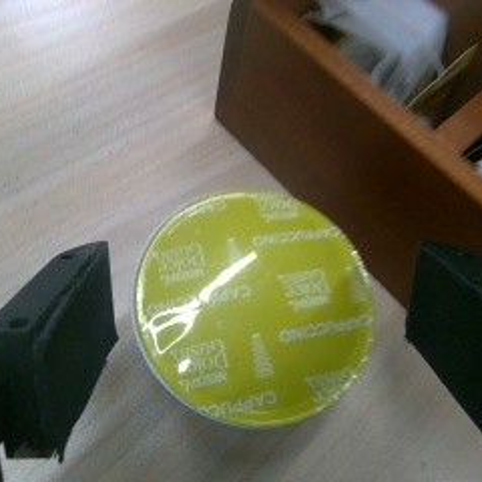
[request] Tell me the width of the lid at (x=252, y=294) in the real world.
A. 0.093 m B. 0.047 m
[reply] B
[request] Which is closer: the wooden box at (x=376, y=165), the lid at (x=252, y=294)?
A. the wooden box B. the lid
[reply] B
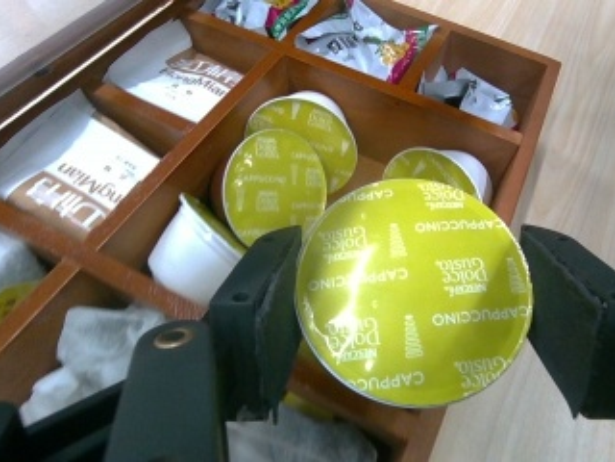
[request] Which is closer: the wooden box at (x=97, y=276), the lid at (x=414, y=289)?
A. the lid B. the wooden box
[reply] A
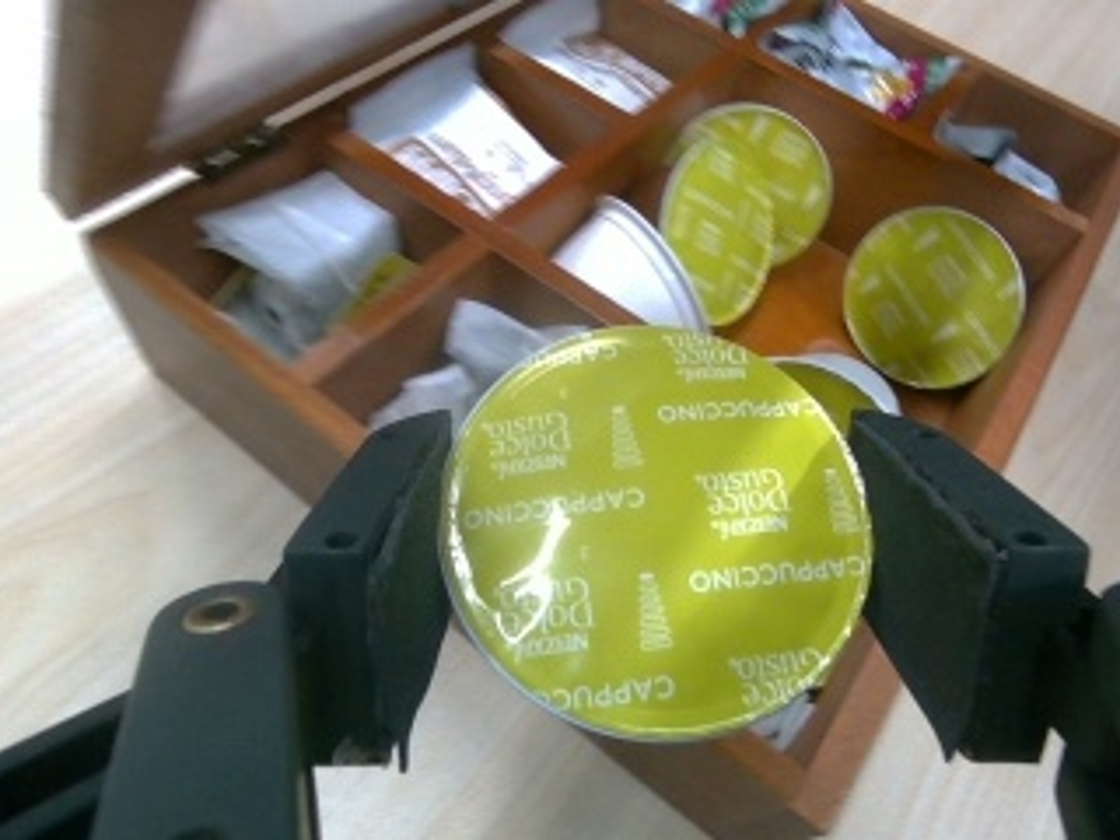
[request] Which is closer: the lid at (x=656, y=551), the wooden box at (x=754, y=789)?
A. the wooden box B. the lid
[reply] B
